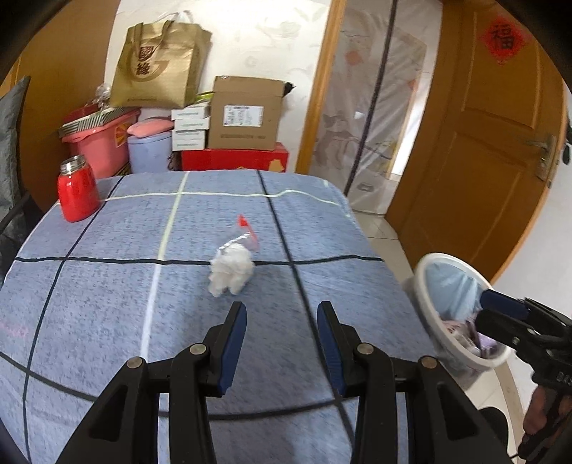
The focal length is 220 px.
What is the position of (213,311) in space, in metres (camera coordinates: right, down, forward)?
(-0.066, 0.058, 0.194)

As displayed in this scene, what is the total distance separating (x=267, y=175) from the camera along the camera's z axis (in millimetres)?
443

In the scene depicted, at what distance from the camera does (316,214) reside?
0.344 meters

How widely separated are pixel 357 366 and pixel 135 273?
234 mm

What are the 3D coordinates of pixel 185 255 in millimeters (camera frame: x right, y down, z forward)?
(-114, 6, 240)

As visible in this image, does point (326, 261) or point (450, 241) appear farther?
point (450, 241)

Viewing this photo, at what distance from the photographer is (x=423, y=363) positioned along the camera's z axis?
6.1 centimetres

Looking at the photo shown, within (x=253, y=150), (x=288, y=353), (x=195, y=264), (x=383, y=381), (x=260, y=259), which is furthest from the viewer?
(x=253, y=150)

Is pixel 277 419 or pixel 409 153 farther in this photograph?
pixel 409 153

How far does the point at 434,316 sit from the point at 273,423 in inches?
8.97

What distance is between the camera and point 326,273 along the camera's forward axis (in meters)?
0.254

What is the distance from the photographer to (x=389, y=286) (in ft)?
0.843

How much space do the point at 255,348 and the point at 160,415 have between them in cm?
10.1

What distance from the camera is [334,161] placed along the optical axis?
1248 mm

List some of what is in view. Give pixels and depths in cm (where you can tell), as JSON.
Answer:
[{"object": "crumpled white tissue", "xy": [231, 273], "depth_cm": 19.7}, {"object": "gold bag", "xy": [157, 64]}, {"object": "checked blue cloth", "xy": [107, 303], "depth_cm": 16.6}, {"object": "red flask", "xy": [77, 191]}]

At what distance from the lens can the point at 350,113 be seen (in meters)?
1.044

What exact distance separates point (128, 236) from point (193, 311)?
0.515 feet

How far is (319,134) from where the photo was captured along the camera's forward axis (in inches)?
44.10
